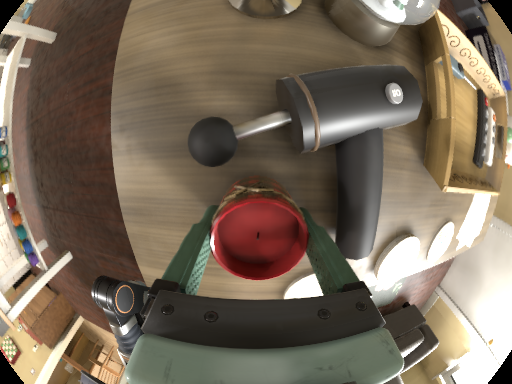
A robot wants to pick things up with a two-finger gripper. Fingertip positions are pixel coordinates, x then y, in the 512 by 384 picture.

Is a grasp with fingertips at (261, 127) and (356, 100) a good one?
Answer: No

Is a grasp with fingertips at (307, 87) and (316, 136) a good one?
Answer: No

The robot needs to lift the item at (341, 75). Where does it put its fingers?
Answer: [[299, 61], [322, 163]]

